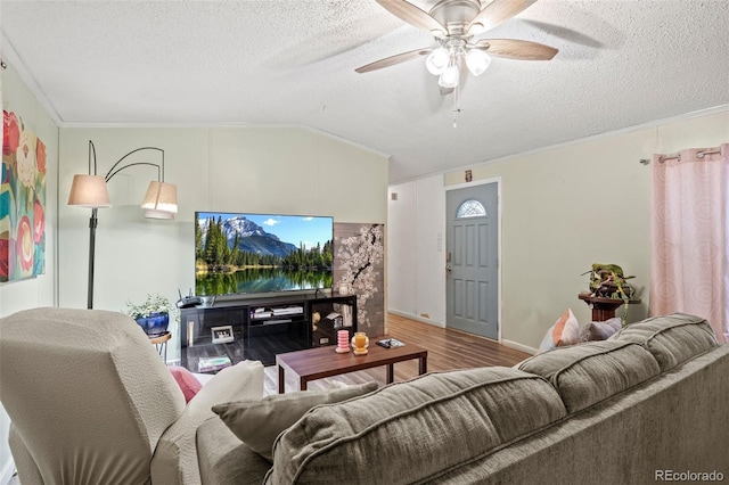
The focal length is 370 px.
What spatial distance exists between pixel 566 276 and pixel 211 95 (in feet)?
12.0

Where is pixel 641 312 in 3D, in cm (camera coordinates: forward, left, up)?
(312, -236, -60)

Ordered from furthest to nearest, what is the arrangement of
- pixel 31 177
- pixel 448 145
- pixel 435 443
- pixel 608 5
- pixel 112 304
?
1. pixel 448 145
2. pixel 112 304
3. pixel 31 177
4. pixel 608 5
5. pixel 435 443

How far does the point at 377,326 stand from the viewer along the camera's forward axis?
4.60m

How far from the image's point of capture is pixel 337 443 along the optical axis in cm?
59

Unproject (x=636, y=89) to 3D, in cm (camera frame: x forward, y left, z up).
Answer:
(260, -193, 109)

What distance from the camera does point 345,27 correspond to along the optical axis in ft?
7.03

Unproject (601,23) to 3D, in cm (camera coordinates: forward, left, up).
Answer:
(197, -128, 118)

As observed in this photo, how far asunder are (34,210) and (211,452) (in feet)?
8.12

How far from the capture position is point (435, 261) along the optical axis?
526cm

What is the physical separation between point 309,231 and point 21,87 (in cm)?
244

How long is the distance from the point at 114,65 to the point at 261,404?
2.57 m

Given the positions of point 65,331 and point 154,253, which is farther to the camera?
point 154,253

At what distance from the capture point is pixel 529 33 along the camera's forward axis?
2137 mm

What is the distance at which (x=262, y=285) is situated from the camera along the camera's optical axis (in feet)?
12.3

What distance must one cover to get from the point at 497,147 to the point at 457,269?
1.69m

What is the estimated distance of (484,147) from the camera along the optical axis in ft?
13.3

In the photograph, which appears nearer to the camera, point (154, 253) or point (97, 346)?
point (97, 346)

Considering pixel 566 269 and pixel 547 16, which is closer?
pixel 547 16

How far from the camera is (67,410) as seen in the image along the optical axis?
1023 mm

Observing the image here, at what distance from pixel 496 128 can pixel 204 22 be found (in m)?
2.65

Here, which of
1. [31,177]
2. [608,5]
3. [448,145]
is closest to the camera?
[608,5]

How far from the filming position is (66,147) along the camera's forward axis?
3287 mm
